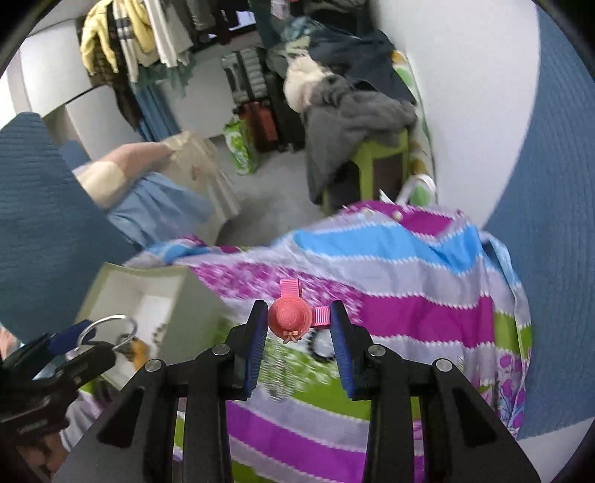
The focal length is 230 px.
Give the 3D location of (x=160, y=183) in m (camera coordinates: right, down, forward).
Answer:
(-0.388, -0.184, 0.553)

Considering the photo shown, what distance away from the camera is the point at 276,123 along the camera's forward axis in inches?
57.57

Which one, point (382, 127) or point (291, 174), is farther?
point (291, 174)

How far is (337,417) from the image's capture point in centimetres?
20.4

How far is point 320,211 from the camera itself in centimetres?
109.0

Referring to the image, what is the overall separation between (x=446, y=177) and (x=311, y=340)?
65.4cm

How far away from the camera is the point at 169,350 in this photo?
207 mm

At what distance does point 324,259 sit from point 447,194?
54.0 centimetres

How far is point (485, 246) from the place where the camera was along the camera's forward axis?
24.5 cm

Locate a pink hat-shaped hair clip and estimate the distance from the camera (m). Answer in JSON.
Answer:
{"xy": [291, 316], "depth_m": 0.119}

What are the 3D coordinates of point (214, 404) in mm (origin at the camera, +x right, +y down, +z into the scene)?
(-24, 46, 52)

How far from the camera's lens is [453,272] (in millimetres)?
293

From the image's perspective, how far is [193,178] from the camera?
2.431 feet

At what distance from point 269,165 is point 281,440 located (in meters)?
1.553

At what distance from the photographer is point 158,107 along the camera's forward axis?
1.728m

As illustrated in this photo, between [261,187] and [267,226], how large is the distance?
0.369 m

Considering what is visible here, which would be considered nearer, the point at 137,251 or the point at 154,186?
the point at 137,251

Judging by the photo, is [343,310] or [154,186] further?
[154,186]
